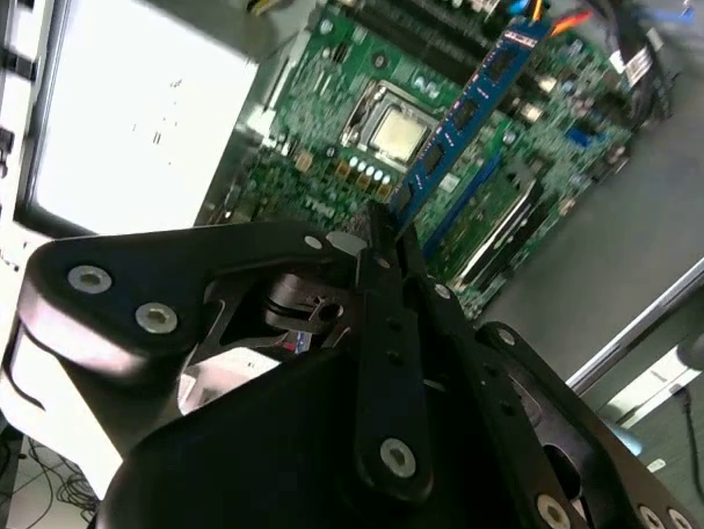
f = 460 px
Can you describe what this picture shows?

A black robotic gripper holds a blue memory stick over a green computer circuit board on a grey surface.

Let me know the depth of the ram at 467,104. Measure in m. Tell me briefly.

The ram at 467,104 is at a depth of 0.147 metres.

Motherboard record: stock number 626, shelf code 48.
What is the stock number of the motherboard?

The motherboard's stock number is 626.

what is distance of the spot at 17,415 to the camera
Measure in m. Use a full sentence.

From where the picture was taken, the spot at 17,415 is about 0.086 metres away.

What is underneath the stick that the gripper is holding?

A green circuit board

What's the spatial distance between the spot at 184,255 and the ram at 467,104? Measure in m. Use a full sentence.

In the real scene, the spot at 184,255 and the ram at 467,104 are separated by 0.102 metres, point to point.

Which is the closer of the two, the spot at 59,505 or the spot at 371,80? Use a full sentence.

Out of the spot at 59,505 and the spot at 371,80, closest to the camera is the spot at 371,80.

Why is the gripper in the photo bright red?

The gripper isn't red; it is black.

